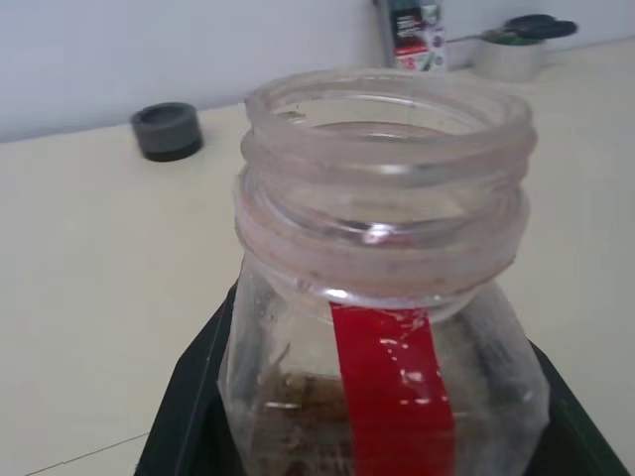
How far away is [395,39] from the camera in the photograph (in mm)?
462

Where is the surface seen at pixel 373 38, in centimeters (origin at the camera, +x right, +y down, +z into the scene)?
(7.3, -27.0, 52.8)

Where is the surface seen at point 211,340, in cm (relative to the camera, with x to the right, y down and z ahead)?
(-2.0, 1.9, 7.3)

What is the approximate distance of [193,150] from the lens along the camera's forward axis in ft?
1.321

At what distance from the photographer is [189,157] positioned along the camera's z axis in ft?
1.308

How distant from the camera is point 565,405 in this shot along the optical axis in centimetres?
6.8

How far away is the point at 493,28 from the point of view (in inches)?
22.48

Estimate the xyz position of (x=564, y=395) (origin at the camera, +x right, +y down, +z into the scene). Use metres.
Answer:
(0.044, 0.028, 0.070)

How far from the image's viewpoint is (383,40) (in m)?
0.480

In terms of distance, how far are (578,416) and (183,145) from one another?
397 mm

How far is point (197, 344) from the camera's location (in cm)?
7.4

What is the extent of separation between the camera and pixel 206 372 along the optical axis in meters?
0.067

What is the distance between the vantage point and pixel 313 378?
3.37 inches
